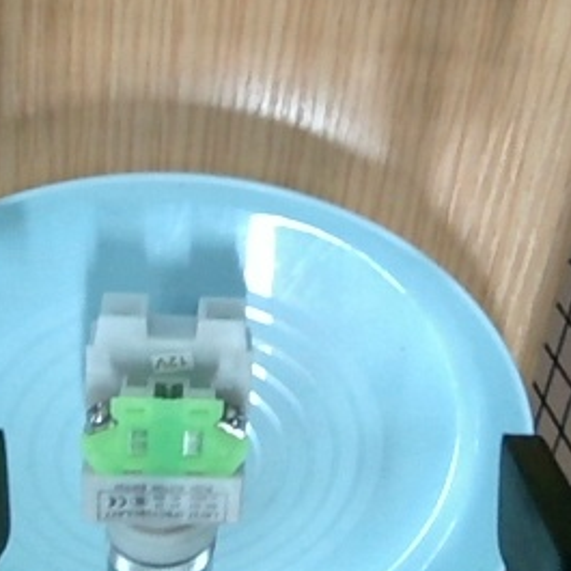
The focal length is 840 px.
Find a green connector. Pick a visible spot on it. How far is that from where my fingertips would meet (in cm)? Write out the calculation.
Where the fingertips would meet: pixel (253, 480), depth ≈ 16.4 cm
Green connector: pixel (154, 436), depth ≈ 18.4 cm
Forward = object depth − fingertip depth = 18.4 − 16.4 = 2.0 cm
Right of the fingertips ≈ -2.3 cm
Down from the fingertips ≈ -0.2 cm
Total distance = √(forward² + right² + down²) = √(2.0² + (-2.3)² + (-0.2)²) = 3.1 cm
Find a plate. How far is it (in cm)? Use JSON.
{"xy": [358, 559], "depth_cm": 24.1}
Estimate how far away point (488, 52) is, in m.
0.19
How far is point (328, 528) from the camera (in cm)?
23.8
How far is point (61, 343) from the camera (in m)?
0.20
